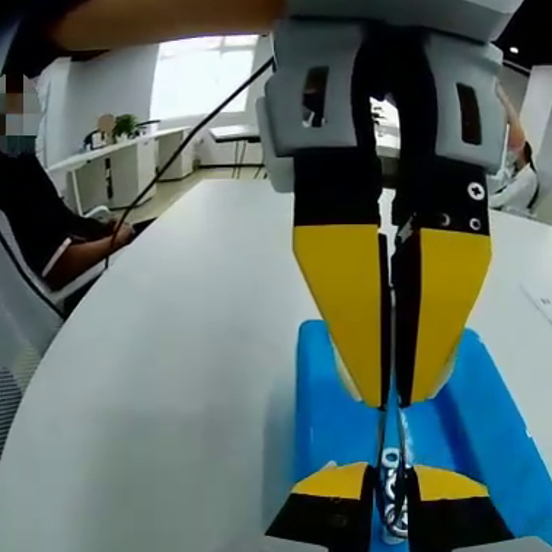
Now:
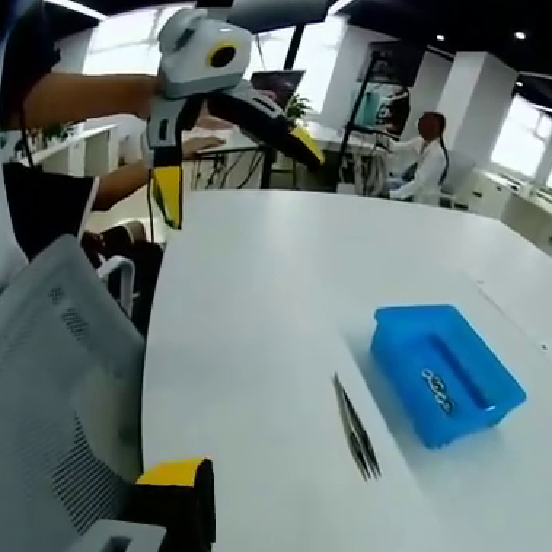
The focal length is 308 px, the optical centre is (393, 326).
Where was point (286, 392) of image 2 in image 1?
[140, 433]
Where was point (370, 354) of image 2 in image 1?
[300, 400]
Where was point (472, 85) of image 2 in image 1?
[550, 101]
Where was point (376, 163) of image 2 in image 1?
hidden
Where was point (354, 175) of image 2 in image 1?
hidden
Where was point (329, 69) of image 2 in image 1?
hidden
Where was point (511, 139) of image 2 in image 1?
out of view
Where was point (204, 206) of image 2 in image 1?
[212, 193]
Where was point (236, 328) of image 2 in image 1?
[142, 329]
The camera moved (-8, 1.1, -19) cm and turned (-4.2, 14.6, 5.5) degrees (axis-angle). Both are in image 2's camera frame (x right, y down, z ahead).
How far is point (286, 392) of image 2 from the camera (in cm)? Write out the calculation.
Same point in image 1: (140, 433)
Lens distortion: too large to triangulate
Depth by eye: about 29.0 cm
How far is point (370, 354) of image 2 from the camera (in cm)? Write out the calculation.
Same point in image 1: (300, 400)
Lens distortion: small
Corrected for the turn = (300, 400) rotated by (4.2, -14.6, -5.5) degrees = (215, 397)
Disparity in x = 215 - 370 = -155 px
Pixels from centre = 215 - 393 = -178 px
Depth = (focal length * move right - pixels from centre * move ahead) / disparity = (308 * (-8) - (-178) * (-19)) / (-155) = (-2464 - 3382) / (-155) = -5846 / (-155) = 37.7 cm
